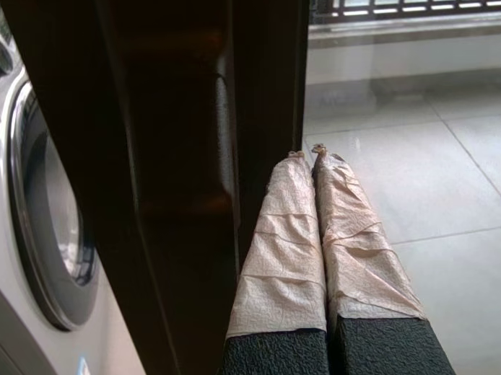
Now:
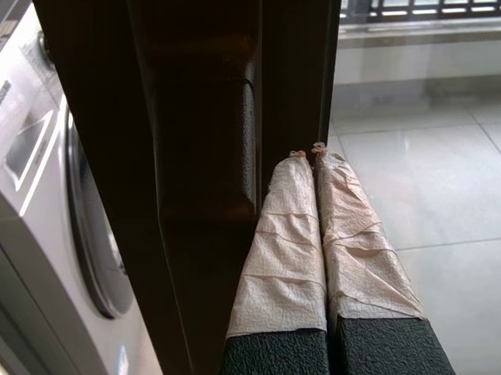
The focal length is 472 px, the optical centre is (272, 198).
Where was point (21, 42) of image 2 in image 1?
out of view
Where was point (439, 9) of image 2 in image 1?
[399, 8]
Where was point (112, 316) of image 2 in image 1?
[67, 328]
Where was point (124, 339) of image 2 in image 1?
[84, 351]
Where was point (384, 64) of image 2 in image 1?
[347, 64]
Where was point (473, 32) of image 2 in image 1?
[433, 29]
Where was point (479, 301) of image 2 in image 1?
[445, 295]
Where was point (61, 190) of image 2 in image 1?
[3, 202]
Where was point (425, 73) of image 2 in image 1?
[390, 72]
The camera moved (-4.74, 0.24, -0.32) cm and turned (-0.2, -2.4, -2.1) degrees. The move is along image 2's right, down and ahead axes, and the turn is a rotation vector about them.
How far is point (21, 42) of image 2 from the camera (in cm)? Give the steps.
Match in image 1: out of view, so can't triangulate
Depth by eye ≈ 62.8 cm
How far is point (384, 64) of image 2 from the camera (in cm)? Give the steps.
Match in image 1: (347, 64)
Lens distortion: small
Corrected for the turn = (347, 64) rotated by (0.2, 2.4, 2.1) degrees = (372, 64)
Disparity in x = 372 - 384 = -12 px
Pixels from centre = 372 - 272 = 100 px
Depth = (focal length * move right - pixels from centre * move ahead) / disparity = (472 * (-4.74) - 100 * (-0.32)) / (-12) = (-2237.28 - (-32)) / (-12) = -2205.28 / (-12) = 183.8 cm
